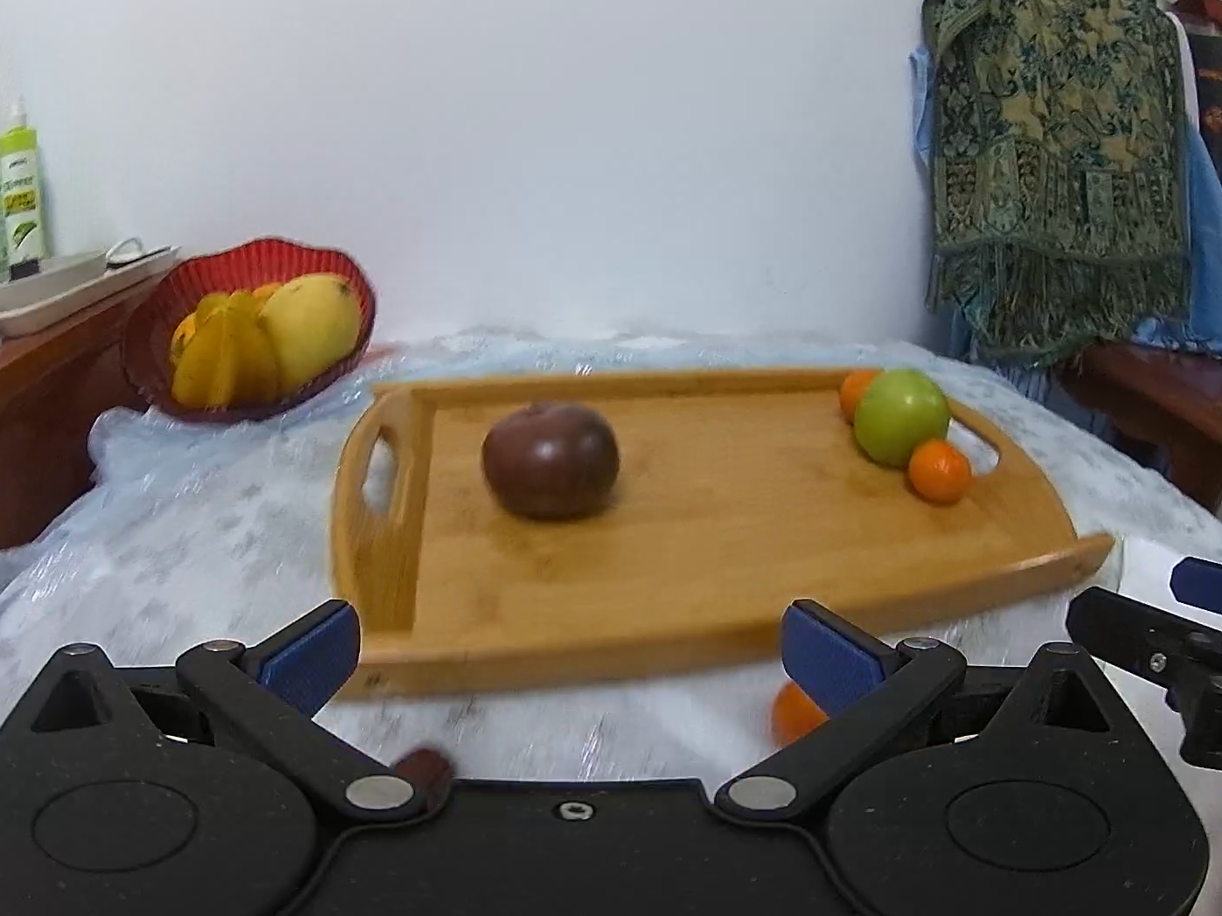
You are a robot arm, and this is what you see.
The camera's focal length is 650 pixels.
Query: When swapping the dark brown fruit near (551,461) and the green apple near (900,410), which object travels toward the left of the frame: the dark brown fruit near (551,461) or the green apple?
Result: the green apple
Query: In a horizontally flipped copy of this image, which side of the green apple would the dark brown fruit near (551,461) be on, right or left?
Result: right
